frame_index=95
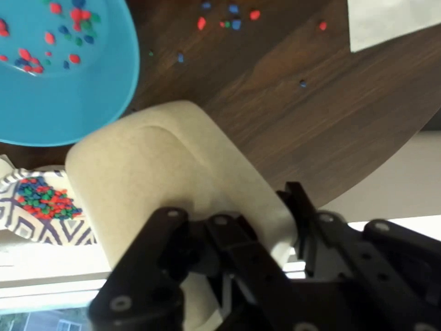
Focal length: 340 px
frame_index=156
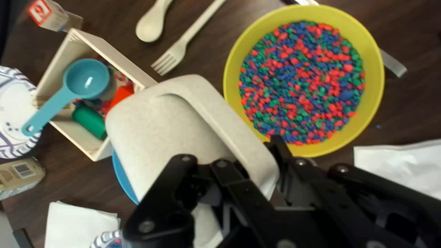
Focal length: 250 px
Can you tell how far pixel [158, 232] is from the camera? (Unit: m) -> 0.083 m.
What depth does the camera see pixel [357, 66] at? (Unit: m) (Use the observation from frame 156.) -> 0.295 m.
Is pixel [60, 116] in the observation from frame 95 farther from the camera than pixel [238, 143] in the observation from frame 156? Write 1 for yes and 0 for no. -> 1
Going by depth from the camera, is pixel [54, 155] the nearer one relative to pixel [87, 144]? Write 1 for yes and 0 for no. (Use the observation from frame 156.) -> 0
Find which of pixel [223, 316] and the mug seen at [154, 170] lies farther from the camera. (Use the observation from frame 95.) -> The mug seen at [154, 170].
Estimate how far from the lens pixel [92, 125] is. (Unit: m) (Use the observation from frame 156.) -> 0.379 m.
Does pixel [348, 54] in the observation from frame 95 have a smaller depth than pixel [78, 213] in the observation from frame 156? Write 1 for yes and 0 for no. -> 1
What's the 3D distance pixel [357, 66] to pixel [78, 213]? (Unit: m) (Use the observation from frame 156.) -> 0.474 m.
